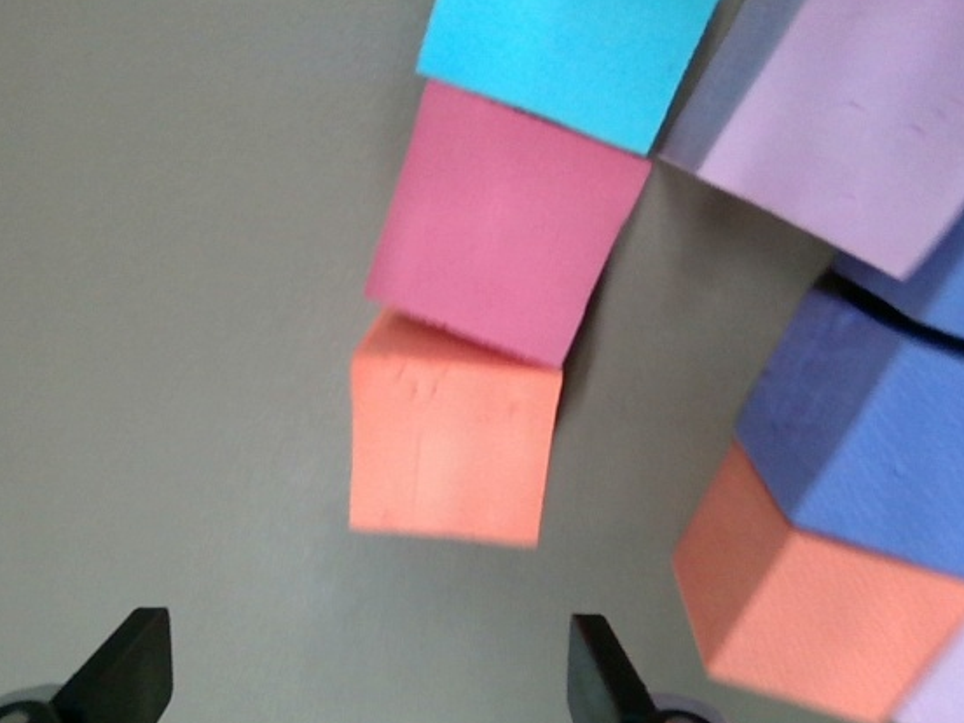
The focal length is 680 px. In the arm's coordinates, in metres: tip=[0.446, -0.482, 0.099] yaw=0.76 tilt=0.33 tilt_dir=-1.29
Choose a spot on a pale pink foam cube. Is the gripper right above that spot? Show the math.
Pale pink foam cube: pixel (863, 107)
Where the gripper would land: (408, 524)
Offset right in the image ~ 0.109 m
Offset up in the image ~ 0.120 m
Image right, in the arm's axes = (cos(yaw), sin(yaw)) = (cos(0.76), sin(0.76)) = (0.725, 0.689)
Image up, in the arm's axes = (-sin(yaw), cos(yaw)) = (-0.689, 0.725)
Move = offset right * image right + offset up * image up = 0.109 * (0.725, 0.689) + 0.120 * (-0.689, 0.725) = (-0.004, 0.162) m
Target = tip + move = (0.446, -0.482) + (-0.004, 0.162) = (0.442, -0.320) m
Distance to move = sqrt((-0.004)**2 + 0.162**2) = 0.162 m
Lined up (within 0.02 m)? 0.162 >= 0.02, so no
